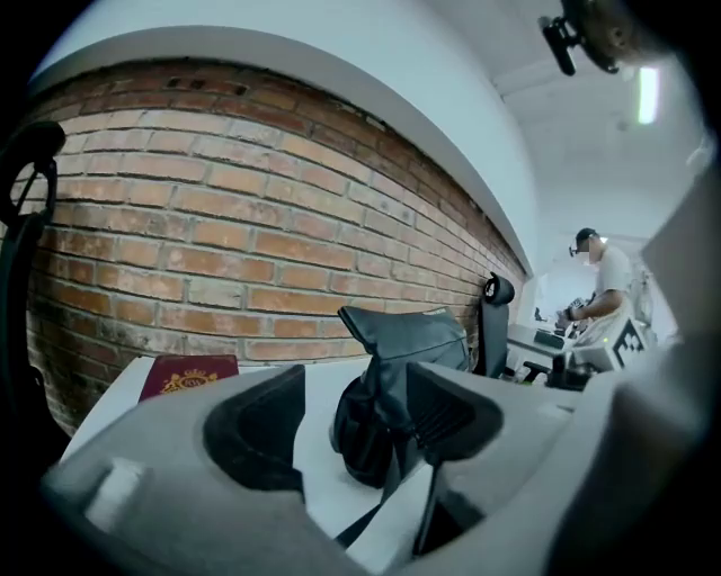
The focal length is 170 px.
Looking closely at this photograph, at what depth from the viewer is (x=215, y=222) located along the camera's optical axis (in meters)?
0.259

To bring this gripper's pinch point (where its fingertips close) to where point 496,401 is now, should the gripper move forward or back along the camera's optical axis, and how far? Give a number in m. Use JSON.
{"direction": "back", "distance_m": 0.070}

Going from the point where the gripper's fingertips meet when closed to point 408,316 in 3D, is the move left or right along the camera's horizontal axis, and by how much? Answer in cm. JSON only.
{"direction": "right", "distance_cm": 6.3}

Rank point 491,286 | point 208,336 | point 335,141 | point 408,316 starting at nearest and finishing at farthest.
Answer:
point 408,316, point 208,336, point 335,141, point 491,286

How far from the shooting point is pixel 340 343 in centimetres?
44.5

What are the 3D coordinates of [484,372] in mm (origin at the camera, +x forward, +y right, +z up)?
(678, 618, -432)

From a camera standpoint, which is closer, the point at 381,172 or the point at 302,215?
the point at 302,215

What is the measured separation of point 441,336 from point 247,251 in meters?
0.391

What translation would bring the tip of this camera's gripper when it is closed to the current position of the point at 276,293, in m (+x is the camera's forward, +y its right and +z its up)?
(0.232, -0.187, 0.039)

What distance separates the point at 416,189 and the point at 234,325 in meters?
0.634

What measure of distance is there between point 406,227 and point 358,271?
0.705 ft

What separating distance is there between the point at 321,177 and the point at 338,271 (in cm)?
22.9

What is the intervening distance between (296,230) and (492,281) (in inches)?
42.36

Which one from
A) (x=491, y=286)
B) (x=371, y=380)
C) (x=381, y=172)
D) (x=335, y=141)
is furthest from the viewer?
(x=491, y=286)

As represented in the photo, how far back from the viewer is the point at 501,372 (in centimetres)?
81.2

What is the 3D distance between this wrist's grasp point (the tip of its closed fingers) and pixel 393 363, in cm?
5.3

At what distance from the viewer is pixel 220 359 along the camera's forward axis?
254 millimetres

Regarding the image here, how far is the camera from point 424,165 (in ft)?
1.654

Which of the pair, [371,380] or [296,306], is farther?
[296,306]

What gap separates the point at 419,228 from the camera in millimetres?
534

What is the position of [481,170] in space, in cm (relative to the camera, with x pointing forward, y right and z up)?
(46.2, 43.4, 41.6)

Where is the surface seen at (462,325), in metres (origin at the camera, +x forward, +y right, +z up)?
(0.819, 0.546, -0.212)

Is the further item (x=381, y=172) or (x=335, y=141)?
(x=381, y=172)

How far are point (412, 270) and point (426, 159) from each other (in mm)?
412

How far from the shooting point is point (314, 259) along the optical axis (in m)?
0.376

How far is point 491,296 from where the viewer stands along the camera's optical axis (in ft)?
2.471

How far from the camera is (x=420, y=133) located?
1.211 feet
